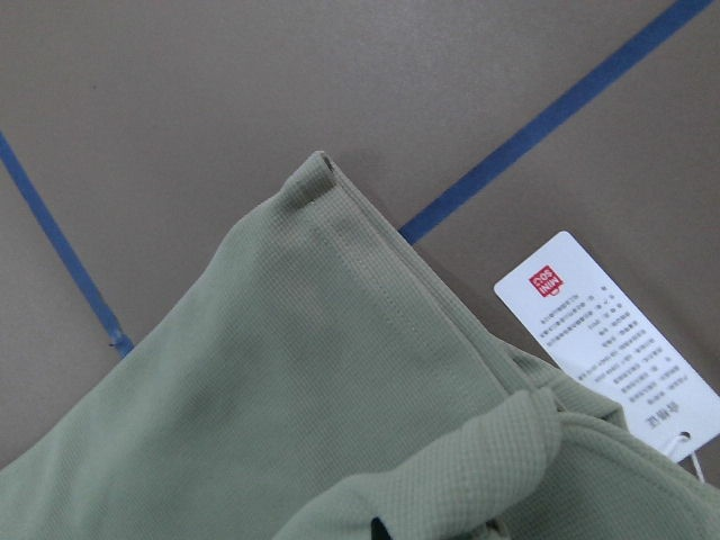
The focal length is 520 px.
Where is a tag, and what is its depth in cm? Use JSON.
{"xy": [560, 295], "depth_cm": 22.5}
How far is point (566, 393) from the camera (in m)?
0.214
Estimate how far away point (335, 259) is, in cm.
24.9
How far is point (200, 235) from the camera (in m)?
0.276
